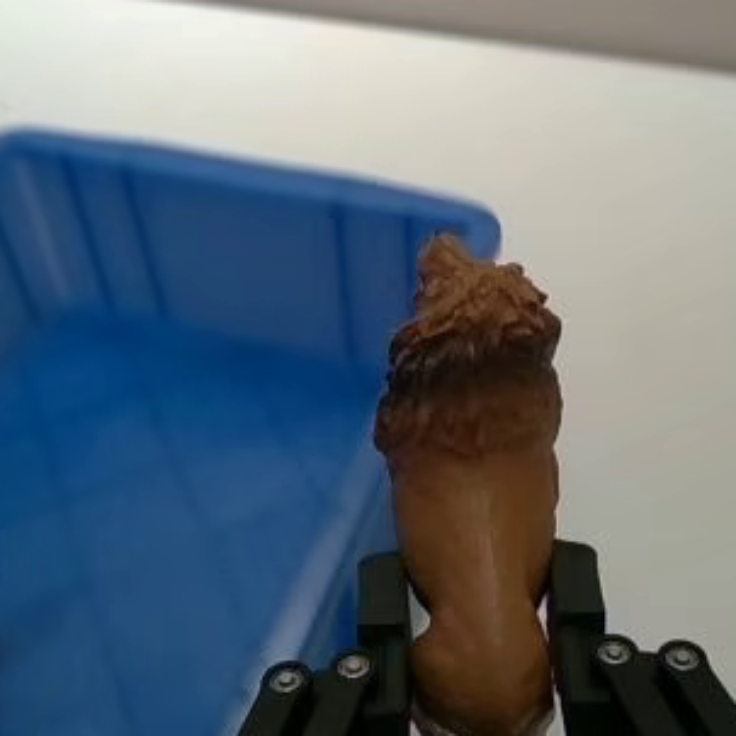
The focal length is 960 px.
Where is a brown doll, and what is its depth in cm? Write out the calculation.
Location: (472, 397)
Edge pixels: (458, 731), (472, 258)
Size in the image = sqrt((472 - 458)^2 + (731 - 258)^2) = 473 px
Physical size ≈ 8.0 cm
Distance from the camera = focal length * physical size / size in the image = 960 * 8.0 / 473 = 16.2 cm
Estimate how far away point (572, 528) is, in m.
0.290
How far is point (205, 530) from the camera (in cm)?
28.5
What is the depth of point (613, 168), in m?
0.438
